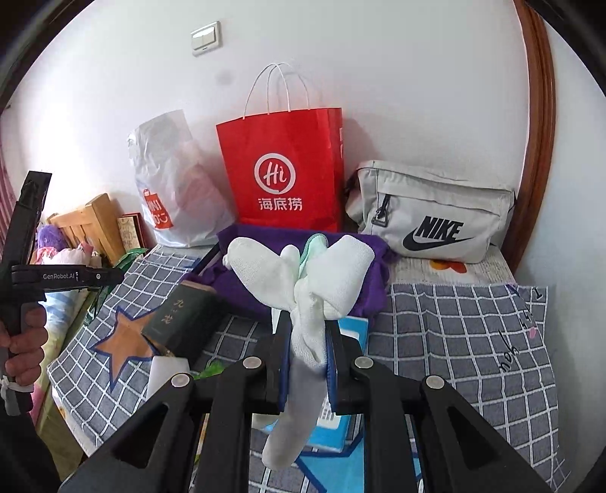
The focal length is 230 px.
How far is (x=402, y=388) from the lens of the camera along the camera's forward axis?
6.5 cm

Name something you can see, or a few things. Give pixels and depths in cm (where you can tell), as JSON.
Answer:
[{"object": "pale green cloth", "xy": [311, 250]}, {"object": "dark green box", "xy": [181, 322], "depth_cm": 27.9}]

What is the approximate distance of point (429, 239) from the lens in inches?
15.61

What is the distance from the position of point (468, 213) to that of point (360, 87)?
1.109ft

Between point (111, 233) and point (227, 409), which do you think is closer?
point (227, 409)

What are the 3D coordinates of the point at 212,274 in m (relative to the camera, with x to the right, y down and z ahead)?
(-0.187, 0.032, 0.429)

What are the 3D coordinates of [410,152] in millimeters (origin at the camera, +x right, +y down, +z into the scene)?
(230, -237, 449)

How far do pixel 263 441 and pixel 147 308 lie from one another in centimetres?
34.3

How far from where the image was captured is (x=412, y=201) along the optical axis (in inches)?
15.12

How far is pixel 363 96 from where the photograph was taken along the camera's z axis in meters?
0.399

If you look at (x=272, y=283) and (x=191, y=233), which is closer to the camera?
(x=272, y=283)

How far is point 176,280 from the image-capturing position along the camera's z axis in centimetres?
44.5

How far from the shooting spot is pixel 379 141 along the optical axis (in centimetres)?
45.3

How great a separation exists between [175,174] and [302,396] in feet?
1.522

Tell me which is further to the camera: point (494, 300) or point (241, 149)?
point (241, 149)

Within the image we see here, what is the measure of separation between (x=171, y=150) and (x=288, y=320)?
448 millimetres

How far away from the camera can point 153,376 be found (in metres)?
0.210

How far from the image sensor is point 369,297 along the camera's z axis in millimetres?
332
